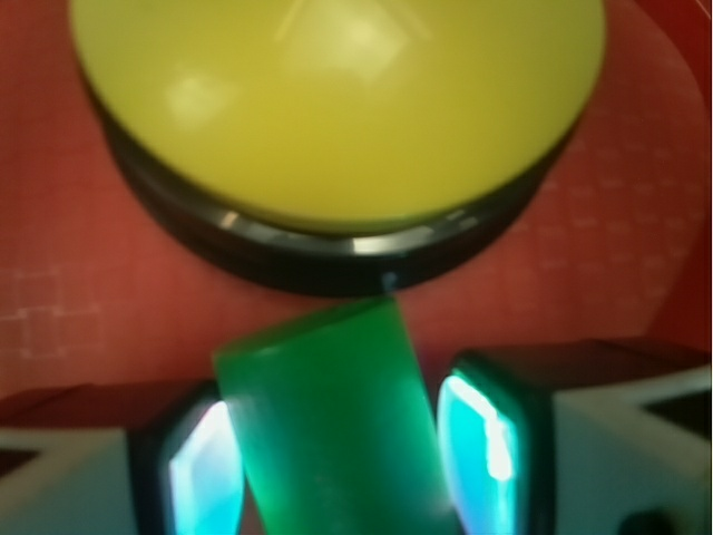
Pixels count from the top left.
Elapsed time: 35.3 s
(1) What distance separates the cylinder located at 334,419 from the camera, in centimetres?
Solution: 5.0 cm.
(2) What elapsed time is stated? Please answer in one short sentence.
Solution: The stated elapsed time is 35.3 s.
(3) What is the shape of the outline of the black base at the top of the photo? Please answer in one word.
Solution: Round
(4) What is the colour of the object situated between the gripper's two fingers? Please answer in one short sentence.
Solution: The object between the gripper's fingers is green.
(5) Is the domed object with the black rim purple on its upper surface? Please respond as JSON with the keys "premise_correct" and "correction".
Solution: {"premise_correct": false, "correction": "The upper surface of the domed object is yellow, not purple."}
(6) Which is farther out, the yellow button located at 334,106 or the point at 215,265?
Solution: The point at 215,265.
